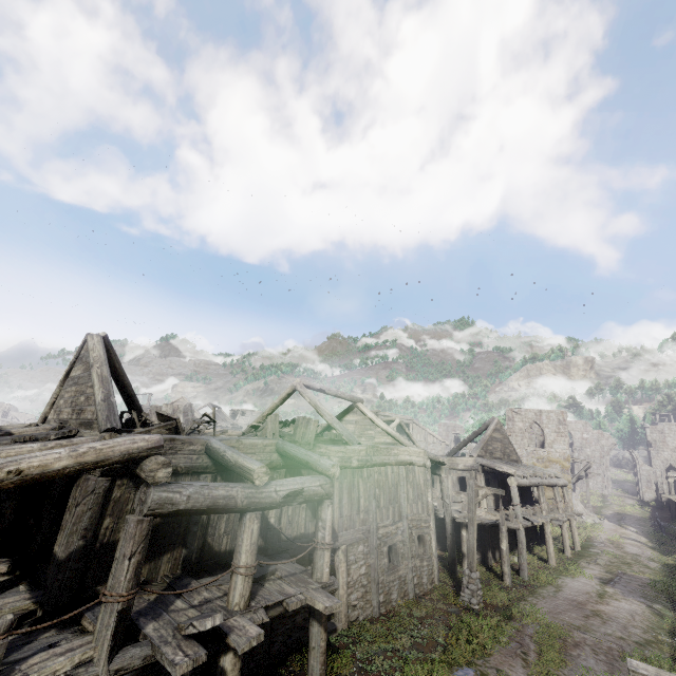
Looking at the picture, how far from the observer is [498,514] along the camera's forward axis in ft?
66.1

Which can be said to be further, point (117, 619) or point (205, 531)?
point (205, 531)

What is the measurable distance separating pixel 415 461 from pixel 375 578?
5.32m

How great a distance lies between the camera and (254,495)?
7133mm

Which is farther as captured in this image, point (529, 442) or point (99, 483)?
point (529, 442)

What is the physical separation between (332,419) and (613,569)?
2177 cm

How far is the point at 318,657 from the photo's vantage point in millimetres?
7578

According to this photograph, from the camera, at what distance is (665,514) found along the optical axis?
4116 cm

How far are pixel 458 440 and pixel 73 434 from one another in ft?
245

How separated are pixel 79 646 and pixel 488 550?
69.8 ft

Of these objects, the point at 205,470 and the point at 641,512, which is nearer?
the point at 205,470

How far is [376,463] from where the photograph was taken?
14.0 meters

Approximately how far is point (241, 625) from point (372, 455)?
8.65 metres

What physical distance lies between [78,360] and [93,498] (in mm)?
6529

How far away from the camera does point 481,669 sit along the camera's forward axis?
9.66 m

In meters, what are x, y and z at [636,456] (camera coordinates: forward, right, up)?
(49.97, 44.11, -17.57)

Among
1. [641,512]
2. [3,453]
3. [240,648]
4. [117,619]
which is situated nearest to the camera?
[117,619]

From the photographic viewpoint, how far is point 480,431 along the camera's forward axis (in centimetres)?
2598

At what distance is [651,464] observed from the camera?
49.7 m

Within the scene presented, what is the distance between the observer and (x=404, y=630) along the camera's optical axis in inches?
450

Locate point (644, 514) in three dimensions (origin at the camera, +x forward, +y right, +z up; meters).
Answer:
(40.25, 36.54, -21.07)

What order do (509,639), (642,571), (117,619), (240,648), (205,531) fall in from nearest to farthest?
(117,619) → (240,648) → (205,531) → (509,639) → (642,571)

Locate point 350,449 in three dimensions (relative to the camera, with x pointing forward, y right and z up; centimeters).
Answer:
(1306, 47, -431)
